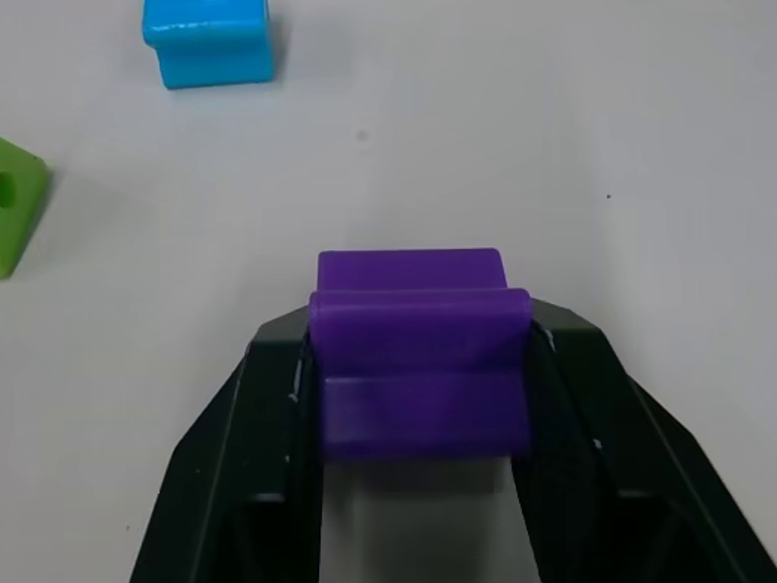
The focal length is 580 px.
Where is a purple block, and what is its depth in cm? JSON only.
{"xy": [418, 331], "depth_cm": 7.8}
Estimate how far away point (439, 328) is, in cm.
7.8
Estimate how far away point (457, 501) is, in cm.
9.0
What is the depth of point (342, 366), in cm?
8.1
